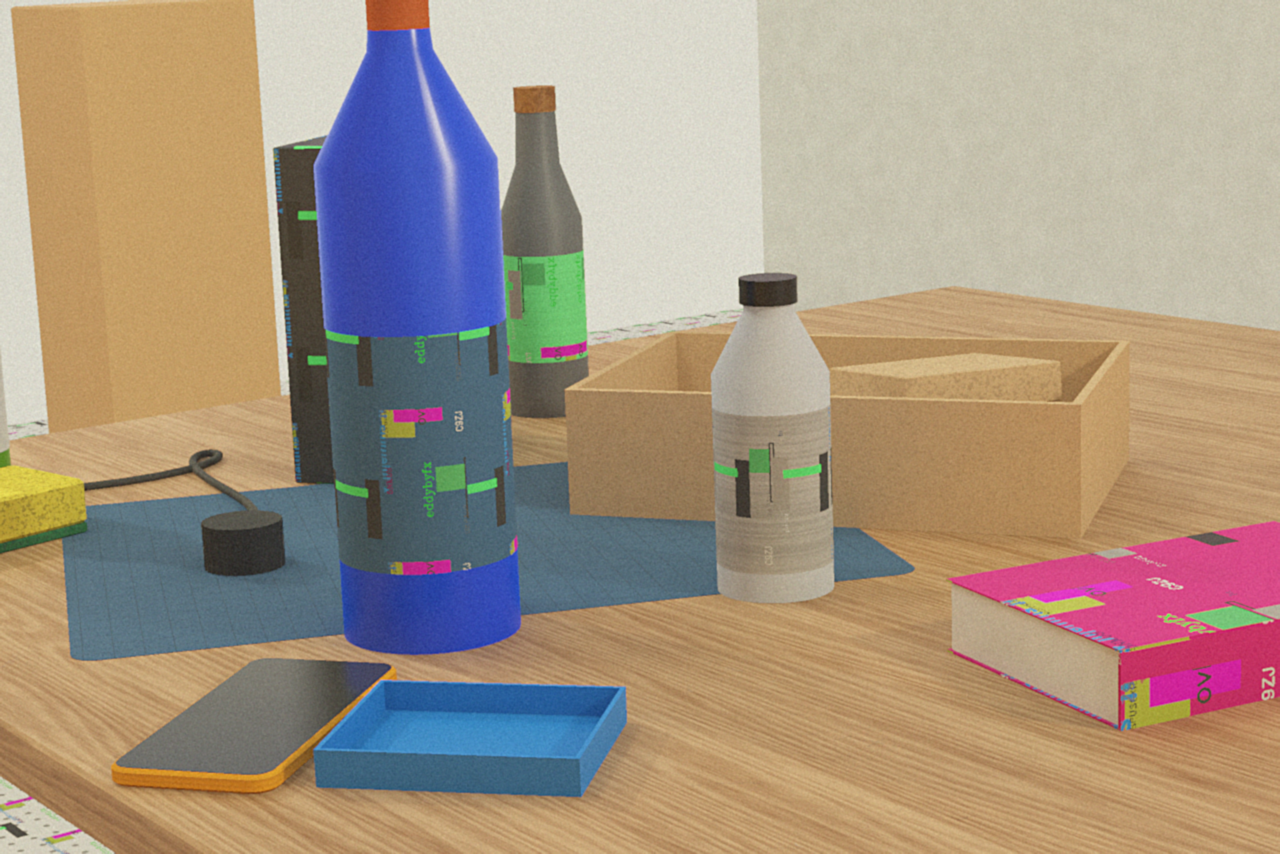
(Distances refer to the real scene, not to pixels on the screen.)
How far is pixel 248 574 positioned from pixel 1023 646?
45.1 cm

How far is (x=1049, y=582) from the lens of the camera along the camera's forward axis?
3.618ft

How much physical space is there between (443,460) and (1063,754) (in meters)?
0.328

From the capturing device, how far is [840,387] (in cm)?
143.7

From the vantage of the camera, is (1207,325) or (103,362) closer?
(1207,325)

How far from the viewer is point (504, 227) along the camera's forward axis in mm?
1674

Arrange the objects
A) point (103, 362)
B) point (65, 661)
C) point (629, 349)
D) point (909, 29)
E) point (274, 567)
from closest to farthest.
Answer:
point (65, 661) < point (274, 567) < point (629, 349) < point (103, 362) < point (909, 29)

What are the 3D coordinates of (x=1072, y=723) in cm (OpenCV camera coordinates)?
(18.4, 12.6, 101.7)

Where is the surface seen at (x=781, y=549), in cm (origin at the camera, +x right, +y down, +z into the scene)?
(7.1, 6.2, 120.5)

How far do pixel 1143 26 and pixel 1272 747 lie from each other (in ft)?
15.556

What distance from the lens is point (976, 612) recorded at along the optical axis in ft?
3.605

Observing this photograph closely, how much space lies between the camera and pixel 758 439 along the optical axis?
119.4cm

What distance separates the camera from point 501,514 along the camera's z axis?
115.6 cm

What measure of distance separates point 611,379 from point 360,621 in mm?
343

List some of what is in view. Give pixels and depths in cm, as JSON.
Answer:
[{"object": "bottle", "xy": [416, 353], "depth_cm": 111.7}]

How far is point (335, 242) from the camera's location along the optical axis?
1120 millimetres

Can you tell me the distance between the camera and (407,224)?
3.623 feet

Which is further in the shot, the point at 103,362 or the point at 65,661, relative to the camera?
the point at 103,362
